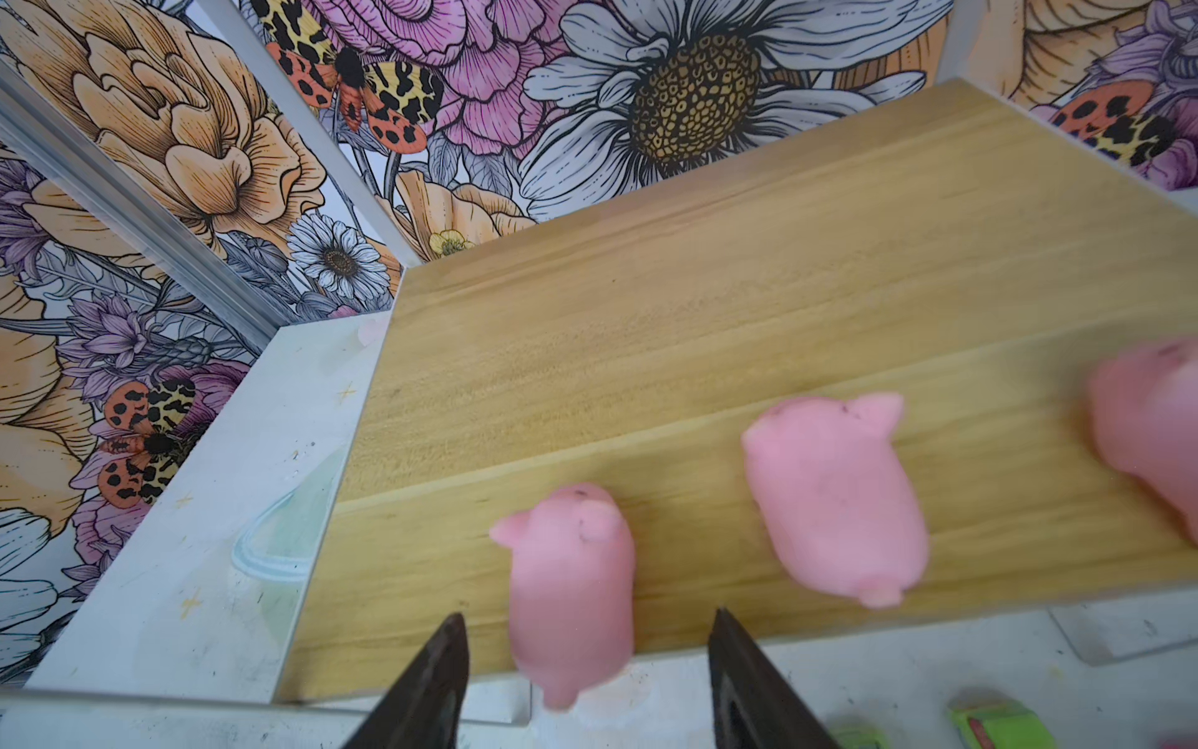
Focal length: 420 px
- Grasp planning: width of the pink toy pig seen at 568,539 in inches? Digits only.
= 1.1
